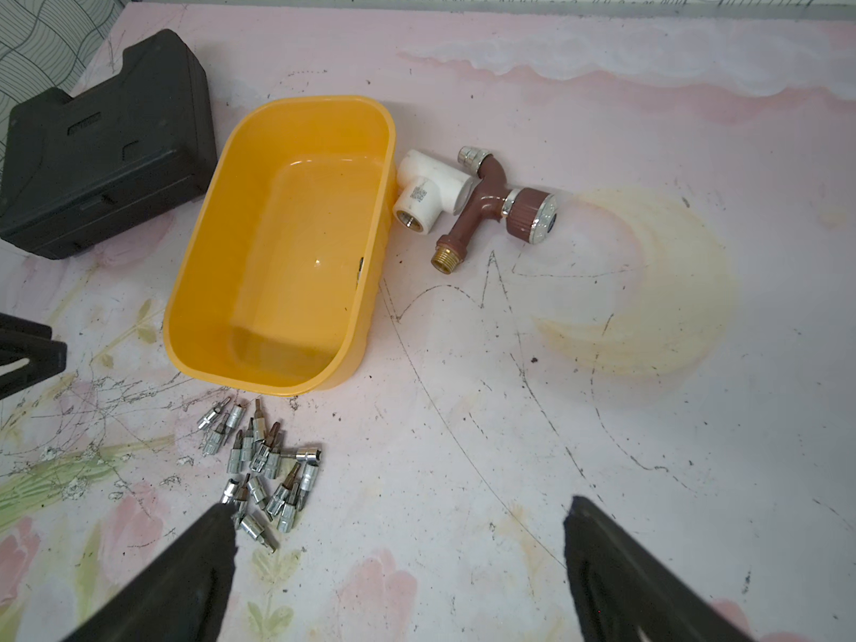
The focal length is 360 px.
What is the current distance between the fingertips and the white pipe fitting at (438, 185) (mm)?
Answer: It's 263 mm.
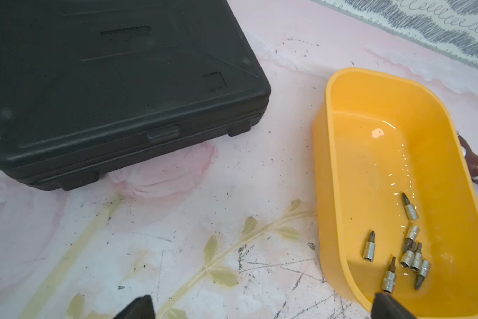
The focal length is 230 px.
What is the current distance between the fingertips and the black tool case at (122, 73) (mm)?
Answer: It's 209 mm.
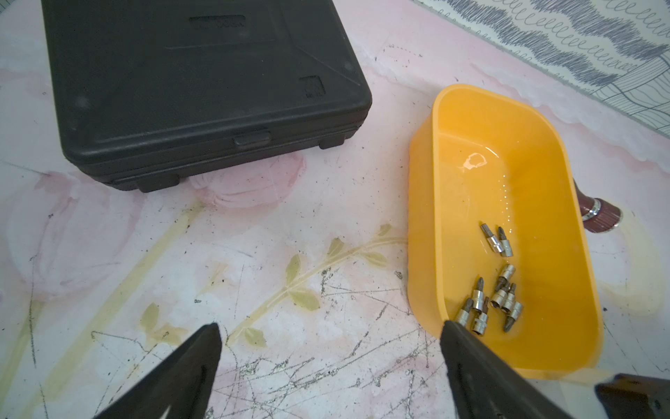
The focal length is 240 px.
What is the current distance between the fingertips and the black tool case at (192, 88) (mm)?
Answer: It's 181 mm.
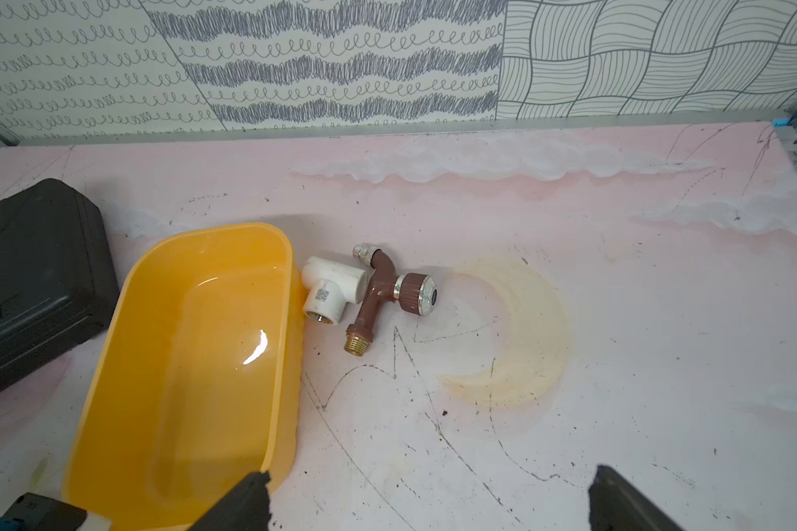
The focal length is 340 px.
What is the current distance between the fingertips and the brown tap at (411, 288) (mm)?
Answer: It's 238 mm.
